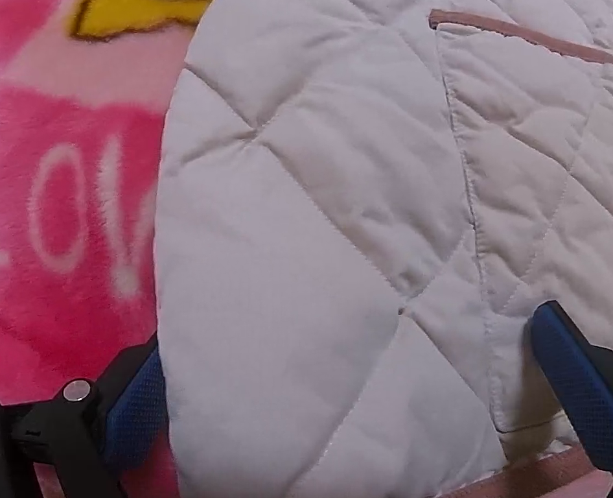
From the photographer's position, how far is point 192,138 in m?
0.114

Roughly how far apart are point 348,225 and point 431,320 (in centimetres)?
3.3

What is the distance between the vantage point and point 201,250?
97 millimetres

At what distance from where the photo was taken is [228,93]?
0.121 metres

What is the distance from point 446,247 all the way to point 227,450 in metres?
0.078

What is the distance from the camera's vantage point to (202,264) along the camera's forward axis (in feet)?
0.312

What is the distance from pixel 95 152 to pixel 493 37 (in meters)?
0.163

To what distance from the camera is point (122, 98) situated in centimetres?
13.5

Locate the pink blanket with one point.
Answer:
(11, 175)

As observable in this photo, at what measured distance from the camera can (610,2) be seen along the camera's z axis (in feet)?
0.632

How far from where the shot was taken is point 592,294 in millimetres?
101

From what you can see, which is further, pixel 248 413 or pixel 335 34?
pixel 335 34

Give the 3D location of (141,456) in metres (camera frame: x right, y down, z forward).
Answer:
(-0.038, 0.047, 0.075)

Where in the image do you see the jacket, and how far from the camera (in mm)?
(432,175), 113 mm

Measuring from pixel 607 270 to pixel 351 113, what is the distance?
10.0cm

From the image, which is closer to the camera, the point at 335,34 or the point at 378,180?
the point at 378,180

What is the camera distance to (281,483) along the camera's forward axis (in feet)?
0.257

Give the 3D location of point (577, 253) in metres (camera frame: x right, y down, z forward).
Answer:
(0.084, 0.004, 0.105)
